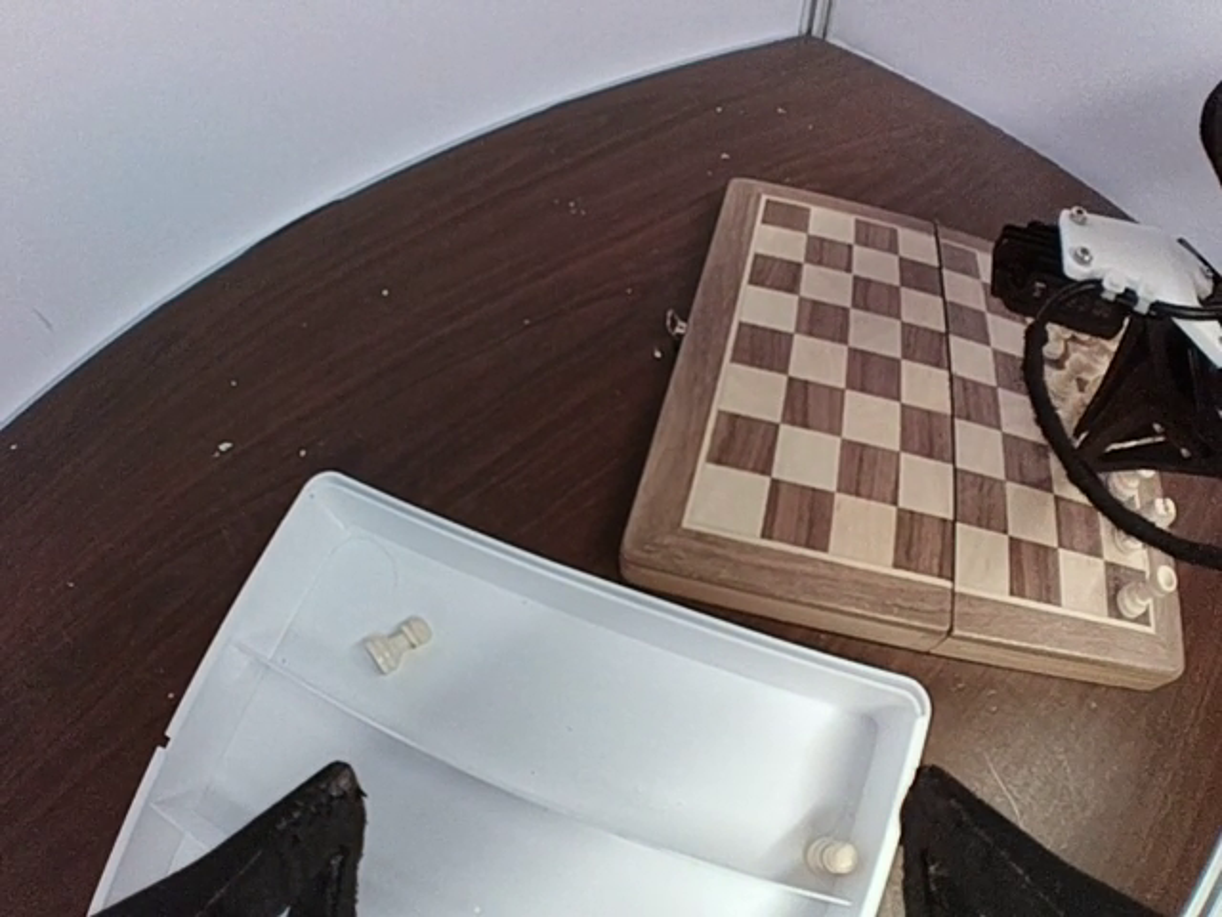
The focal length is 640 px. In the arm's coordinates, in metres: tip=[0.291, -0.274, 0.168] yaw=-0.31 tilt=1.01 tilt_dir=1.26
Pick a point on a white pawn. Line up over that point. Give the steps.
White pawn: at (388, 650)
Where the gripper would land: (632, 837)
Gap right in the picture: about -0.101 m
Gap up in the picture: about 0.069 m
Picture right, in the arm's axes = (cos(yaw), sin(yaw)) = (cos(-0.31), sin(-0.31)) = (0.952, -0.305)
Picture up, in the arm's axes = (-sin(yaw), cos(yaw)) = (0.305, 0.952)
Move = gap right * picture right + gap up * picture up = -0.101 * (0.952, -0.305) + 0.069 * (0.305, 0.952) = (-0.075, 0.096) m
Goal = tip + move = (0.291, -0.274) + (-0.075, 0.096) = (0.216, -0.178) m
Distance to move = sqrt((-0.075)^2 + 0.096^2) = 0.122 m
Already lined up (within 0.02 m)? 0.122 >= 0.02, so no
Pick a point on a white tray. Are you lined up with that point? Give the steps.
White tray: at (596, 749)
Where the gripper would land: (632, 837)
Gap right in the picture: about -0.014 m
Gap up in the picture: about 0.035 m
Picture right, in the arm's axes = (cos(yaw), sin(yaw)) = (cos(-0.31), sin(-0.31)) = (0.952, -0.305)
Picture up, in the arm's axes = (-sin(yaw), cos(yaw)) = (0.305, 0.952)
Move = gap right * picture right + gap up * picture up = -0.014 * (0.952, -0.305) + 0.035 * (0.305, 0.952) = (-0.003, 0.038) m
Goal = tip + move = (0.291, -0.274) + (-0.003, 0.038) = (0.288, -0.236) m
Distance to move = sqrt((-0.003)^2 + 0.038^2) = 0.038 m
Lined up (within 0.02 m)? 0.038 >= 0.02, so no
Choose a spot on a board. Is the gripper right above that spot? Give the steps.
Board: at (854, 476)
Where the gripper would land: (632, 837)
Gap right in the picture: about 0.099 m
Gap up in the picture: about 0.148 m
Picture right, in the arm's axes = (cos(yaw), sin(yaw)) = (cos(-0.31), sin(-0.31)) = (0.952, -0.305)
Picture up, in the arm's axes = (-sin(yaw), cos(yaw)) = (0.305, 0.952)
Move = gap right * picture right + gap up * picture up = 0.099 * (0.952, -0.305) + 0.148 * (0.305, 0.952) = (0.139, 0.111) m
Goal = tip + move = (0.291, -0.274) + (0.139, 0.111) = (0.430, -0.163) m
Distance to move = sqrt(0.139^2 + 0.111^2) = 0.178 m
Lined up (within 0.02 m)? 0.178 >= 0.02, so no
